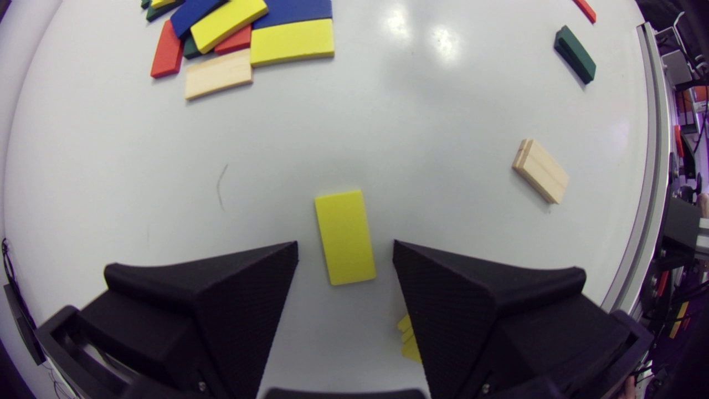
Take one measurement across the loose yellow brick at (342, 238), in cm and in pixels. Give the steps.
Actual size ≈ 2.1 cm
Edge pixels: (322, 242), (369, 233)
Apparent size = √((369 - 322)² + (242 - 233)²) = 48 px
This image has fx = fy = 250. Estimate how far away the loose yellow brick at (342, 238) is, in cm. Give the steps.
Distance from the camera = focal length × actual size / apparent size = 250 × 2.1 / 48 = 10.9 cm
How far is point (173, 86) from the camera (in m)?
0.11
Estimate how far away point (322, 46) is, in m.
0.11
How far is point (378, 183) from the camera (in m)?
0.11
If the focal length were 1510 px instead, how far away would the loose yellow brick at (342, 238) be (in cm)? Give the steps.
Distance from the camera = focal length × actual size / apparent size = 1510 × 2.1 / 48 = 66.1 cm
